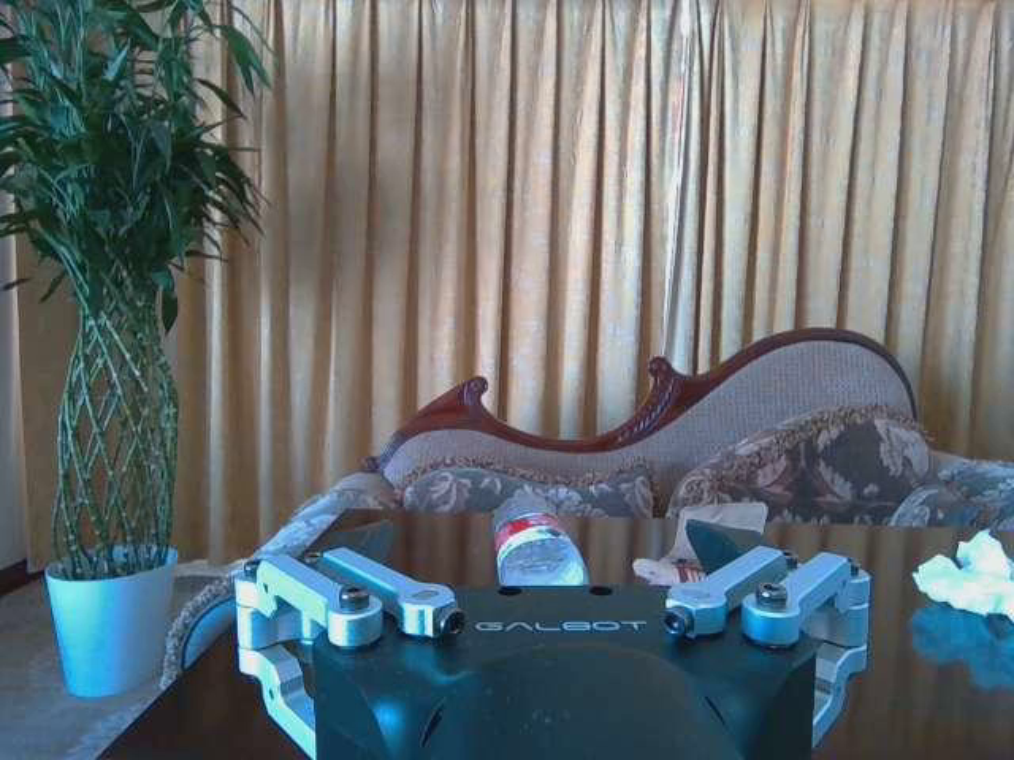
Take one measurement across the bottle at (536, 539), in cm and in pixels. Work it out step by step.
Real size ≈ 6.3 cm
Opposite edges: (495, 539), (569, 539)
Size in pixels = 569 - 495 = 74 px
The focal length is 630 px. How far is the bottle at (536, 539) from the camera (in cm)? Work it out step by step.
Distance = focal length × real size / size in pixels = 630 × 6.3 / 74 = 53.6 cm
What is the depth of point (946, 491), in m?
1.479
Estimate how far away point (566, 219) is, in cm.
240.0
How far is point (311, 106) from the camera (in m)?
2.355
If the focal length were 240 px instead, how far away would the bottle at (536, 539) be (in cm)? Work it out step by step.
Distance = focal length × real size / size in pixels = 240 × 6.3 / 74 = 20.4 cm
